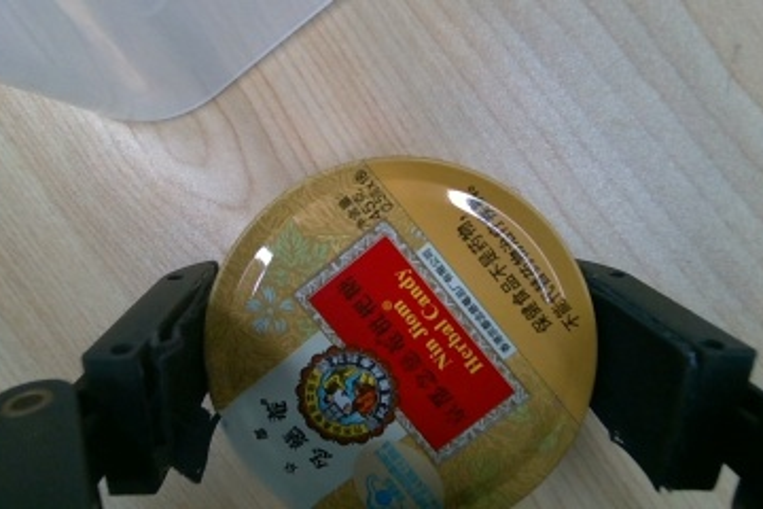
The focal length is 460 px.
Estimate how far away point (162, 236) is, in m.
0.104
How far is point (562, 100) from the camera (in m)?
0.097
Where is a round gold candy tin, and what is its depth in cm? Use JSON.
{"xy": [401, 327], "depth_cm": 8.1}
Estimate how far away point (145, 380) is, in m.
0.064
